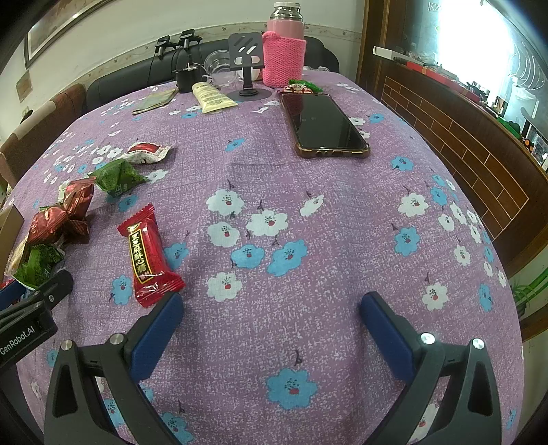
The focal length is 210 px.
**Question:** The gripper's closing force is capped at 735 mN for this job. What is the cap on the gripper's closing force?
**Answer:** 735 mN

**Question:** Need depth of the cream tube at <212, 97> from the camera. Tell me briefly.
**Answer:** Close to 10.5 inches.

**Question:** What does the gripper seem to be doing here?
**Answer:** Picking up or sorting wrapped sweets

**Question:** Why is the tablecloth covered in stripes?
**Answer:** The tablecloth isn't striped; it has a pattern of flowers.

**Question:** From where the camera is, is pixel <207, 229> the more distant one compared to the pink-sleeved bottle at <284, 55>?
**Answer:** no

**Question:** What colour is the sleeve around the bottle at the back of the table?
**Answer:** The bottle's sleeve is pink.

